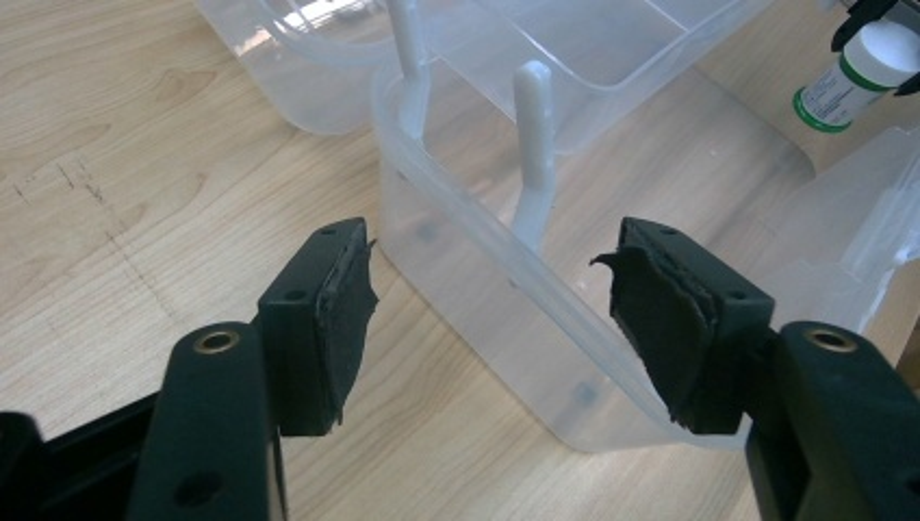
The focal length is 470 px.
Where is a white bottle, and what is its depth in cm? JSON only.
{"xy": [877, 64], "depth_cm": 26.6}
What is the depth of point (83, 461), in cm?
6.3
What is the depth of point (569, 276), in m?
0.272
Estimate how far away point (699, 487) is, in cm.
23.4
